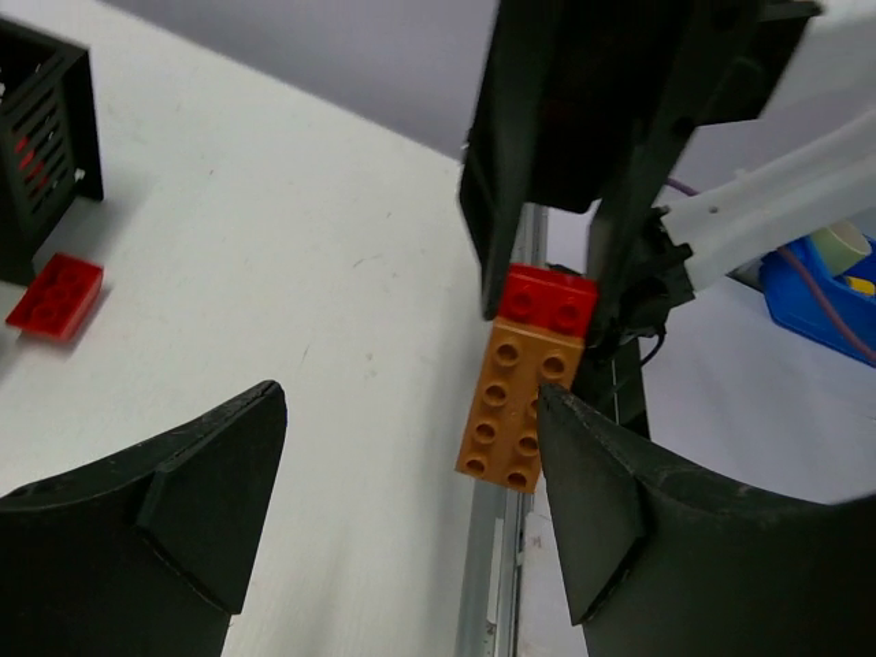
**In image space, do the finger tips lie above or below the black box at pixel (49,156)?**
below

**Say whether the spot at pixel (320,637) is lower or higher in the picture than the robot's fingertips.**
lower

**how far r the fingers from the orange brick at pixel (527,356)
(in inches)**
2.1 inches

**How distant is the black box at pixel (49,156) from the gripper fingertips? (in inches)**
13.8 inches

